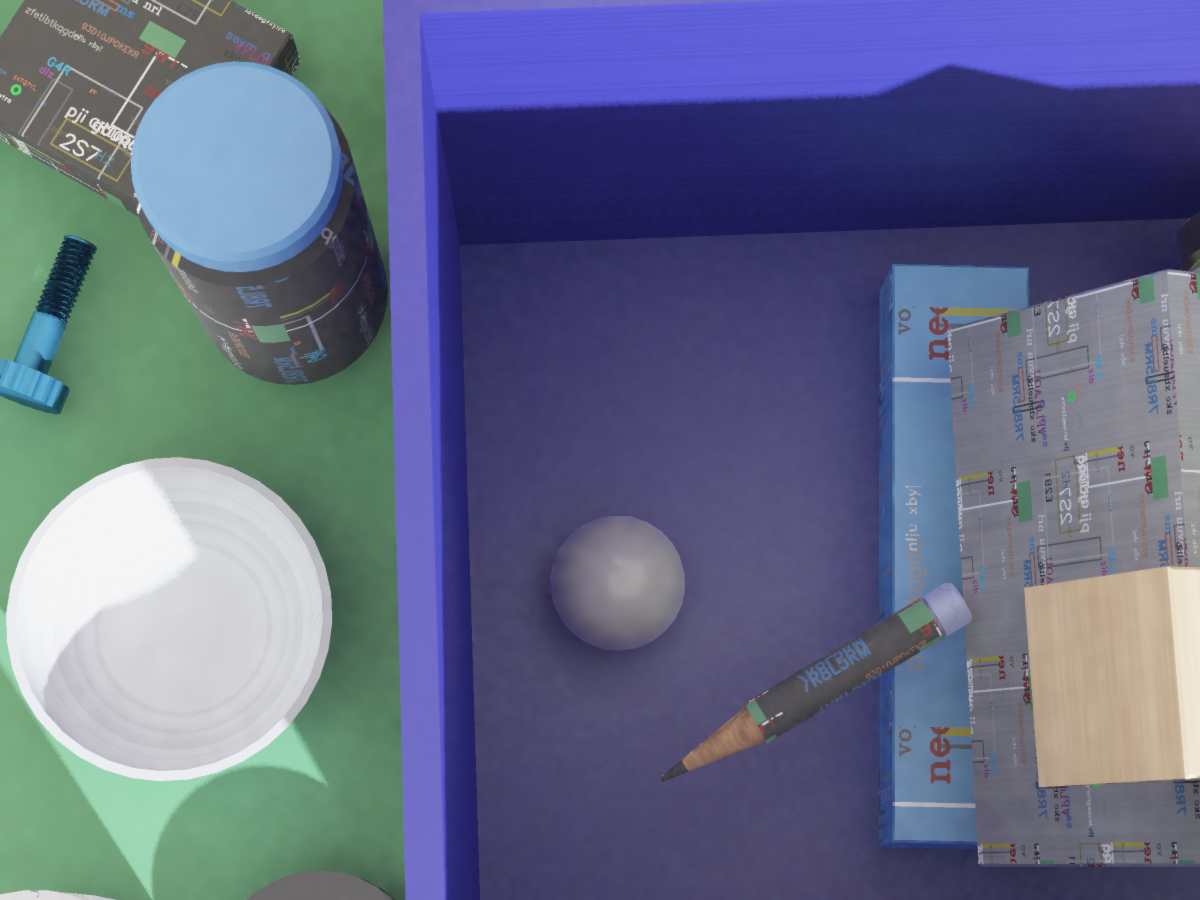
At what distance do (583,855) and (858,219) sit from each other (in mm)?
227

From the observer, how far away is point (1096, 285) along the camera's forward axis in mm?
857

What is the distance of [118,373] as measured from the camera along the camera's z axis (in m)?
0.85

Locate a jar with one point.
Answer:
(261, 220)

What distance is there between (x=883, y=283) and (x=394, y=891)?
0.831 ft

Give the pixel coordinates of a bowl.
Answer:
[169,619]

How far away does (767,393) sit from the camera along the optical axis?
0.85 m

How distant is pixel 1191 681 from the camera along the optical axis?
0.63 metres

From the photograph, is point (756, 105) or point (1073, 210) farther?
point (1073, 210)

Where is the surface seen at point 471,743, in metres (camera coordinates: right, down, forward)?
(-0.040, 0.091, 0.795)

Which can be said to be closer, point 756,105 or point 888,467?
point 756,105

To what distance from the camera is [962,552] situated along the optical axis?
77.0cm

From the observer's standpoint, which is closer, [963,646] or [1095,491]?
[1095,491]

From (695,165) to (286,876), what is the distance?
0.837 feet

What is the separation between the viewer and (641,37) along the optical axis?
0.67 m

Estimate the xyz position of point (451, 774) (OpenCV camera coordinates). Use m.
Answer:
(-0.038, 0.084, 0.660)

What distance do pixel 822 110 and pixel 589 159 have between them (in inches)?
3.03

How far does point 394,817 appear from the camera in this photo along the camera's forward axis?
0.82m

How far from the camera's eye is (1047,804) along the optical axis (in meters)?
0.73
